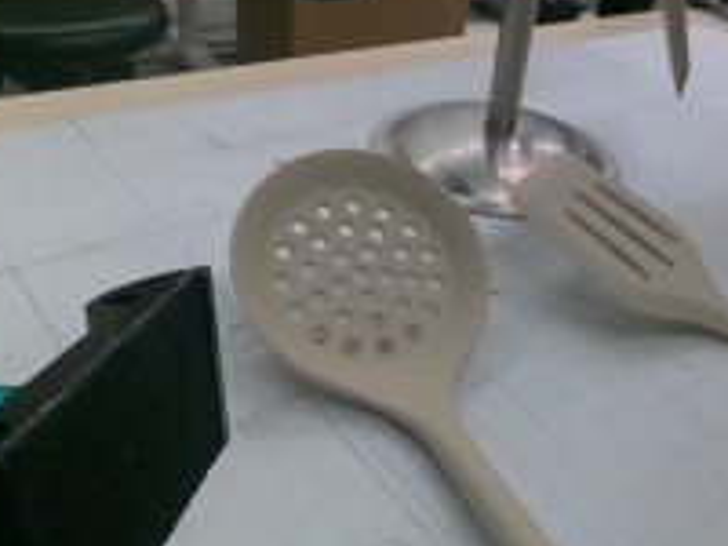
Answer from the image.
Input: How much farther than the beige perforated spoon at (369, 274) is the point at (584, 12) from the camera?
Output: It's 216.0 cm deeper.
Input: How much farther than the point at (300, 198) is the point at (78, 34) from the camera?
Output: It's 85.3 cm deeper.
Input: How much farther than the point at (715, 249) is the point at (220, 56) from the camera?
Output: It's 184.6 cm deeper.
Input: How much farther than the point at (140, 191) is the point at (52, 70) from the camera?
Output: It's 78.2 cm deeper.
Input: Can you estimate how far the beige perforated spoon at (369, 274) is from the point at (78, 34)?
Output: Just about 99.9 cm.
